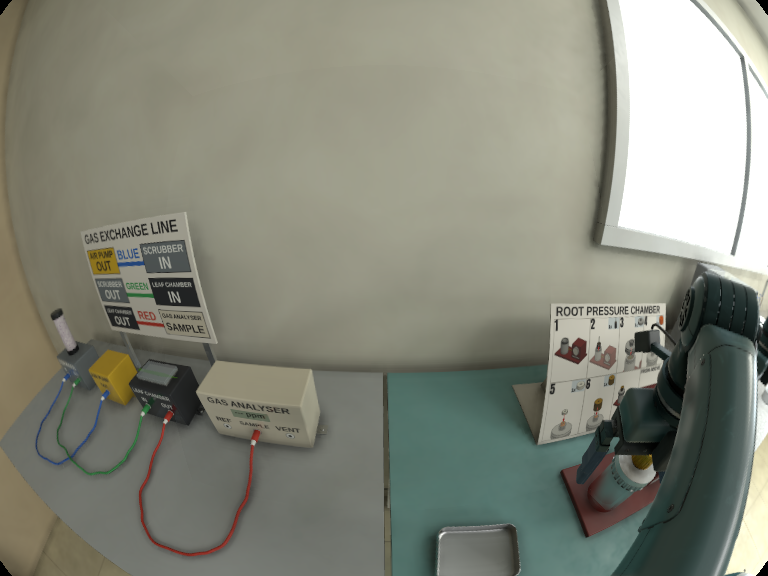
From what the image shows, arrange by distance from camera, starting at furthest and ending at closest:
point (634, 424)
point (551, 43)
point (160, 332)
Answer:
point (160, 332) > point (551, 43) > point (634, 424)

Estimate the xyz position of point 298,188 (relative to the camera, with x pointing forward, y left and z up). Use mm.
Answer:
(528, 172, 200)

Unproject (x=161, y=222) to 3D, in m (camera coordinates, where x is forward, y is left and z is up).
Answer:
(0.434, 0.444, 0.131)

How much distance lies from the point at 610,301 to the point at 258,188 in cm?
96.9

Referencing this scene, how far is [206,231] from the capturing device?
56.0 centimetres

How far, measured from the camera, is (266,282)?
2.027ft

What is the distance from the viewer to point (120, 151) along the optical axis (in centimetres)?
44.9

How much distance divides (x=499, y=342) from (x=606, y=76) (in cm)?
75.1

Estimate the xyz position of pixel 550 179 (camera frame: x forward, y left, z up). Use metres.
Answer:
(0.515, -0.364, 0.237)

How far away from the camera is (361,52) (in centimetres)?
40.9

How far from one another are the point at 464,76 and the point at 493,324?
0.571m

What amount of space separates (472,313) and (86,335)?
58.32 inches

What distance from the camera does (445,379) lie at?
683mm

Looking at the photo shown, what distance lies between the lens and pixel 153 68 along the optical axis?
36.8 cm

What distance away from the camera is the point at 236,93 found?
0.431 m

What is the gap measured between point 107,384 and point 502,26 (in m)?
1.241

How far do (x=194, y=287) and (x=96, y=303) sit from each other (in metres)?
0.663

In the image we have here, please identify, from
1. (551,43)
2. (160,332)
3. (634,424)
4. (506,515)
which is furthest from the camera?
(160,332)

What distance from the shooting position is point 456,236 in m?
0.575

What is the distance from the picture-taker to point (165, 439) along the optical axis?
1.438 feet

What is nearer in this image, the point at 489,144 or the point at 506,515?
the point at 506,515

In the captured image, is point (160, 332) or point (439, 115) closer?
point (439, 115)

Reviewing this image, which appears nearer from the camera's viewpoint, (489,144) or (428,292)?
(489,144)
